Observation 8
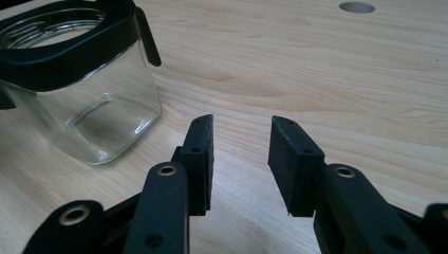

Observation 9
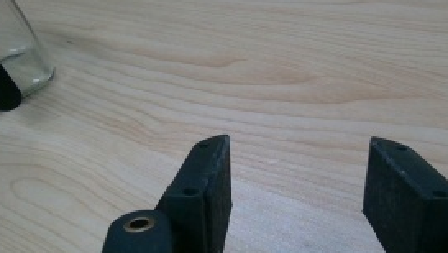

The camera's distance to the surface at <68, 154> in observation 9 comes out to 20cm.
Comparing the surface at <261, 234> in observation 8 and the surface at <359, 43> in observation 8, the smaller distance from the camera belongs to the surface at <261, 234> in observation 8.
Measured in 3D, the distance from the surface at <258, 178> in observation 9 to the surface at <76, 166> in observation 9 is 9cm.
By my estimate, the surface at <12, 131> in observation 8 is 19cm from the camera.
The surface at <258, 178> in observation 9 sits 16cm from the camera.
